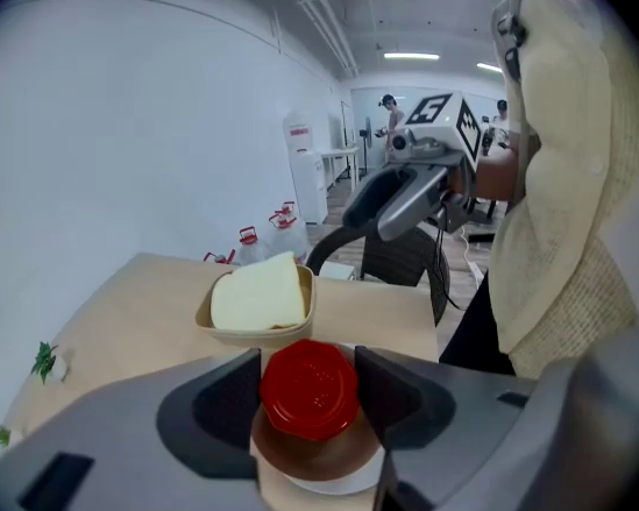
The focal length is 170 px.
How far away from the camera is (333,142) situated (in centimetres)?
337.5

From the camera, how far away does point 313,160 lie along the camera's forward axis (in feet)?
6.212

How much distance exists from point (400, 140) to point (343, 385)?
0.240 metres

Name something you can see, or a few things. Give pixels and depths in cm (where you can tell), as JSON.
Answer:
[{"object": "cup", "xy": [311, 385], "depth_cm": 7.0}, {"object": "brown bowl", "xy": [318, 459]}]

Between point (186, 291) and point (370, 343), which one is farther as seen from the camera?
point (186, 291)

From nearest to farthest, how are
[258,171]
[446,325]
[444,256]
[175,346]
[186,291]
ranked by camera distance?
[175,346]
[186,291]
[444,256]
[446,325]
[258,171]

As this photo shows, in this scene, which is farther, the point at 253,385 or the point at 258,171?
the point at 258,171

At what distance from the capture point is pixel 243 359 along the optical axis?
0.227 ft

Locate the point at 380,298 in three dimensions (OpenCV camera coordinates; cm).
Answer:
(9.7, 6.8, 26.8)

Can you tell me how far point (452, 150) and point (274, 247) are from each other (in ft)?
3.972

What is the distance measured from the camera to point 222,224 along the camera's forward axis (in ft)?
3.495

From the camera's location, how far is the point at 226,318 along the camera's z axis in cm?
20.7

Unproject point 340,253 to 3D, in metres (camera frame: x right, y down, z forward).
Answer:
(0.208, -0.024, 1.732)

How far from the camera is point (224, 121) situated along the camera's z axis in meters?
0.950

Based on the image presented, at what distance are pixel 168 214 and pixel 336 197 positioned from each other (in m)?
2.677

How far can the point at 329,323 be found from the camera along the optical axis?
0.790ft

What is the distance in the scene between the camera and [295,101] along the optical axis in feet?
6.054

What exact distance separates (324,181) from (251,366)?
7.867ft
